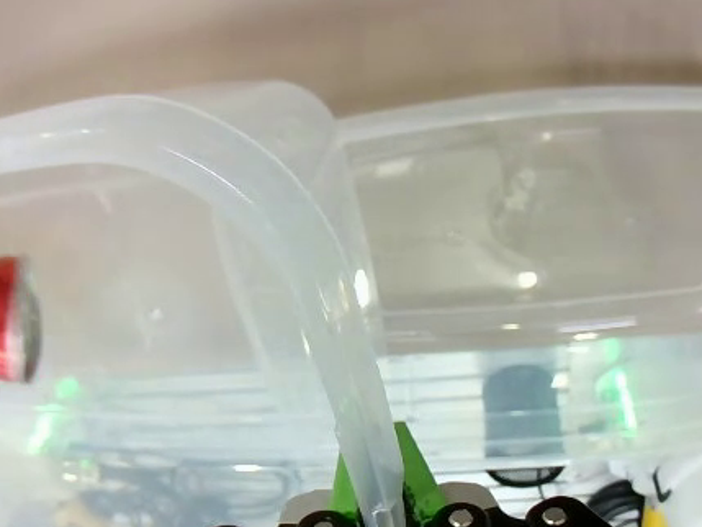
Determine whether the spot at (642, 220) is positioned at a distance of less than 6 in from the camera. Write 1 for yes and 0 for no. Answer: 0
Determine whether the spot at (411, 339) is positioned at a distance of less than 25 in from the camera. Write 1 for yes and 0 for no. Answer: 1
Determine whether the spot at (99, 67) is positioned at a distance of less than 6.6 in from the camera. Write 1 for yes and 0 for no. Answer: 0
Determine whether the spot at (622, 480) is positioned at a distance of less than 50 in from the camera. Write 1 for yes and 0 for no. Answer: 1
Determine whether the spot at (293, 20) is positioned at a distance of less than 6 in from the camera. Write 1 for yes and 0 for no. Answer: 0
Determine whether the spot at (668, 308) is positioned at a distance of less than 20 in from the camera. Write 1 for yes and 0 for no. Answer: 1
